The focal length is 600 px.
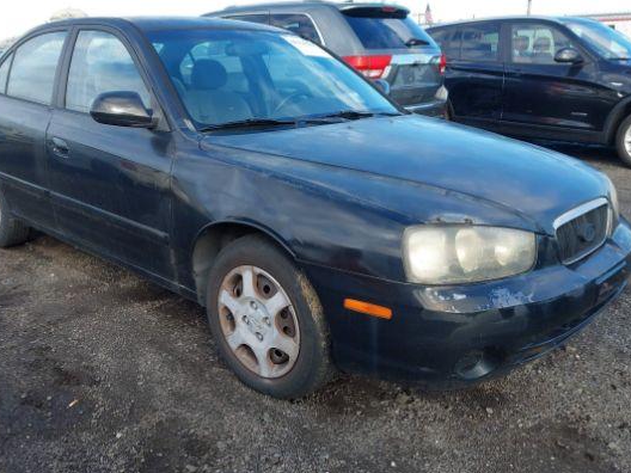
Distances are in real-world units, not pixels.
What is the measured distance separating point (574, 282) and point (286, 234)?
1066mm

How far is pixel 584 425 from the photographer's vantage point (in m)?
2.42

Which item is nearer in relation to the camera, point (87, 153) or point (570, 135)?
point (87, 153)

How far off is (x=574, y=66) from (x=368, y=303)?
613 cm

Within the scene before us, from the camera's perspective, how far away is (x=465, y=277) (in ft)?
6.80

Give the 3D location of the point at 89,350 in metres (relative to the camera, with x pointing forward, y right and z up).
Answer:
(3.00, -1.14, -0.57)

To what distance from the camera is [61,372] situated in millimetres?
2796

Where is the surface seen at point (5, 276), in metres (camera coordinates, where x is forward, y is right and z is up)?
(3.97, -2.09, -0.27)

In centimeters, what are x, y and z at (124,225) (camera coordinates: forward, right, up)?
(304, -97, 6)

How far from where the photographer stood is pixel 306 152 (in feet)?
8.26

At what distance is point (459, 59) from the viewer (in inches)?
316

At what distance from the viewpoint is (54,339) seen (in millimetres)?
3109

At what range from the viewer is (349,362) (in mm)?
2271

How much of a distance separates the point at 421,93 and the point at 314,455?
188 inches

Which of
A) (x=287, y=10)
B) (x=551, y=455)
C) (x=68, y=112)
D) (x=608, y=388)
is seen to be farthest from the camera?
(x=287, y=10)

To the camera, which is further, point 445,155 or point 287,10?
point 287,10

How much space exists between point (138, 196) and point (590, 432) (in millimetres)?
2205

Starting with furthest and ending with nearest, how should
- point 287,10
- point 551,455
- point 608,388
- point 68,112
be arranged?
point 287,10 > point 68,112 > point 608,388 > point 551,455

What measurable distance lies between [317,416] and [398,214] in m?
0.94

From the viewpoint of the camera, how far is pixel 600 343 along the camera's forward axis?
3044mm

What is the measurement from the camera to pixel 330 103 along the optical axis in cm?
328

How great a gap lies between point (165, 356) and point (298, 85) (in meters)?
1.60
